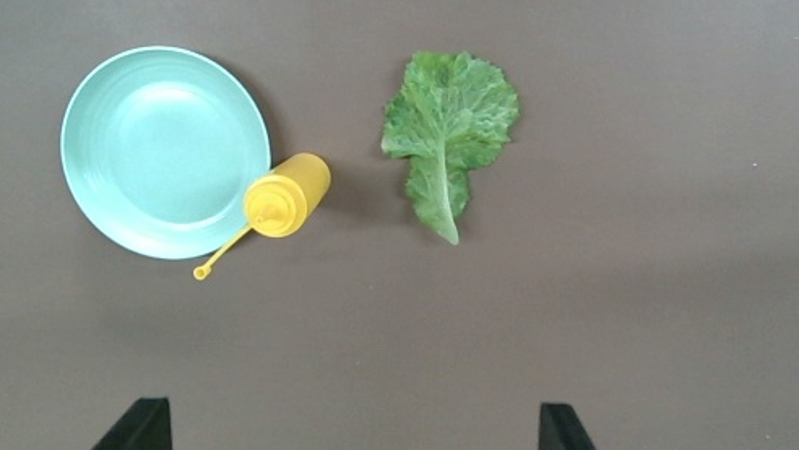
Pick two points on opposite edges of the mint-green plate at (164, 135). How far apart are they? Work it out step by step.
True size ≈ 19.8 cm
Edge pixels: (121, 246), (202, 57)
Size in the image = √((202 − 121)² + (246 − 57)²) = 206 px
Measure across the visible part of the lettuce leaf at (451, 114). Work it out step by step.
True size ≈ 14.1 cm
Edge pixels: (410, 197), (479, 59)
Size in the image = √((479 − 410)² + (197 − 59)²) = 154 px
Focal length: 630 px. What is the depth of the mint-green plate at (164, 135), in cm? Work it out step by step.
Depth = focal length × true size ÷ size in the image = 630 × 19.8 ÷ 206 = 60.6 cm
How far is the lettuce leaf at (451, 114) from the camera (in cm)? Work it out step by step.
Depth = focal length × true size ÷ size in the image = 630 × 14.1 ÷ 154 = 57.7 cm
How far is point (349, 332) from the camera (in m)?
0.63
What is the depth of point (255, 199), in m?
0.46
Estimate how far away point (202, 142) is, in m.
0.60
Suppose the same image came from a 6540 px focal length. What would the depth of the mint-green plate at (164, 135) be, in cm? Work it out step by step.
Depth = focal length × true size ÷ size in the image = 6540 × 19.8 ÷ 206 = 628.6 cm
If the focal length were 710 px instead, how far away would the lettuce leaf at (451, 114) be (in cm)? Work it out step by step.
Depth = focal length × true size ÷ size in the image = 710 × 14.1 ÷ 154 = 65.0 cm
